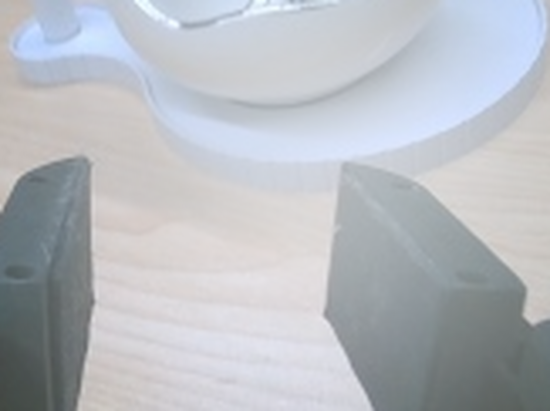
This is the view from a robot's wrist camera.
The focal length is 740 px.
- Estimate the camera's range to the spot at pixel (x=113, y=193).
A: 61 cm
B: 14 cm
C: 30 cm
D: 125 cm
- C
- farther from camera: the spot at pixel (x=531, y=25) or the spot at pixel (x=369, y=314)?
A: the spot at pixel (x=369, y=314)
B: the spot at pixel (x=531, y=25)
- B
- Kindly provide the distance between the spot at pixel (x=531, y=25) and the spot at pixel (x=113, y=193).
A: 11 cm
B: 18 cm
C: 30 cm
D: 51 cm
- B
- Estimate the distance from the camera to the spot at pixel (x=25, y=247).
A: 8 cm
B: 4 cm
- A
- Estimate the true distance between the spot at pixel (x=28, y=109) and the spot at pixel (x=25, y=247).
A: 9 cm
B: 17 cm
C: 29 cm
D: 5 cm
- C
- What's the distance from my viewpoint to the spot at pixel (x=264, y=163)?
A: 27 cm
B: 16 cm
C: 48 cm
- A
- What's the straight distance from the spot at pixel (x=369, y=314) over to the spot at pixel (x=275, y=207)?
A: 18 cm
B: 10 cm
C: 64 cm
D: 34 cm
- A
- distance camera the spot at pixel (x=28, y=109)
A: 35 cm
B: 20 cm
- A
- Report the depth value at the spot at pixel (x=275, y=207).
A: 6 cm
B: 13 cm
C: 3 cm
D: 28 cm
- D
